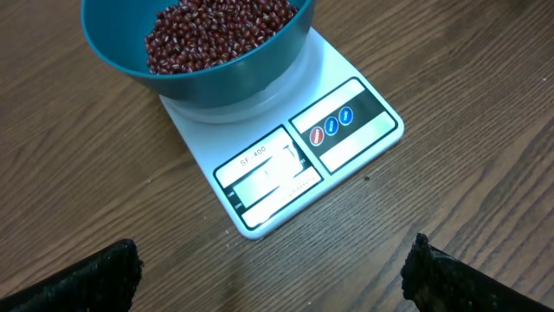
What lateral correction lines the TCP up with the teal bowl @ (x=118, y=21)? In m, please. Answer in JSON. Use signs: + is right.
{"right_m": -0.124}

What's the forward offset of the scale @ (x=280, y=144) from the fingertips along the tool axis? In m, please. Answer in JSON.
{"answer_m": 0.133}

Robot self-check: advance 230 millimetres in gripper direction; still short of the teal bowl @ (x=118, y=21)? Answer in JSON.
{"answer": false}

